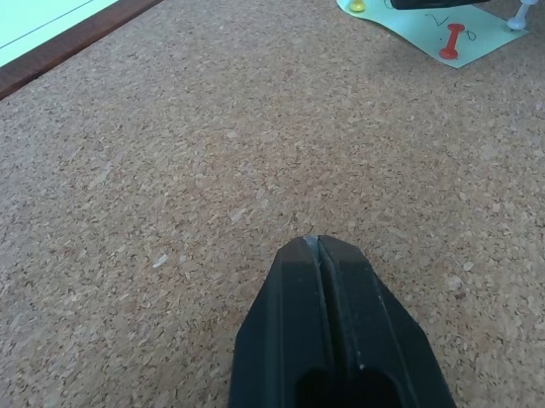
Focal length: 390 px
depth to the surface at (236,210)	115 mm.
range the surface at (225,42) to the surface at (502,237)	138 mm.
the surface at (225,42) observed depth	177 mm.
sensor-to-surface at (270,97) distance	149 mm.
